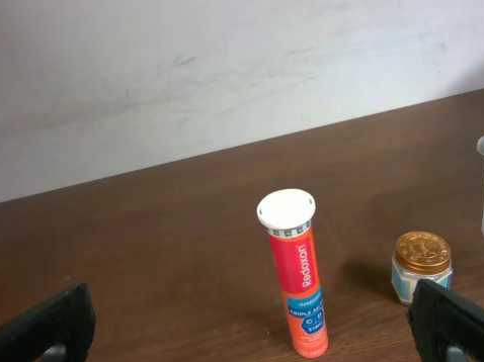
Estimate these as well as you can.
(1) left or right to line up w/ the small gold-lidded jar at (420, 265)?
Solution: Right
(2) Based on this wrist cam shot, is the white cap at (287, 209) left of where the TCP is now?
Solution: No
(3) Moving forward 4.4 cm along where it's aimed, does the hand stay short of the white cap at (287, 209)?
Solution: Yes
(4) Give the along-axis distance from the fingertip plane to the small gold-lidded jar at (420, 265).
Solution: About 11.7 cm
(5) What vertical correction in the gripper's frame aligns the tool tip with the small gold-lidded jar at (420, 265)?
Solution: Down by 8.6 cm
